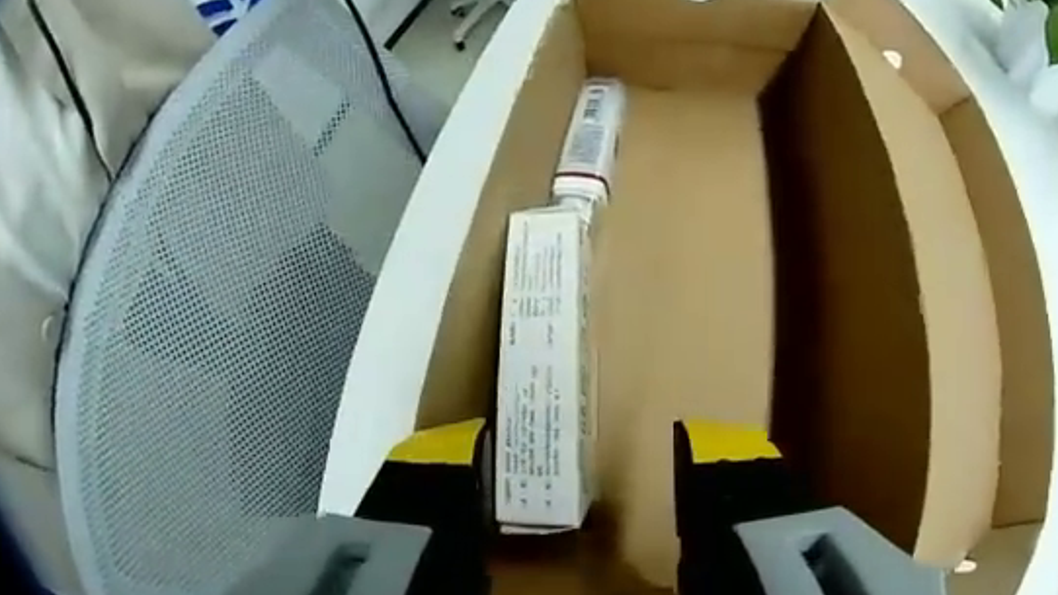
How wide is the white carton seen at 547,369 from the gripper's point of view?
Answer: 0.030 m
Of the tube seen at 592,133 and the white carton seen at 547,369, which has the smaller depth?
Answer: the white carton
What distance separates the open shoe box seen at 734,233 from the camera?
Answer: 0.216 m
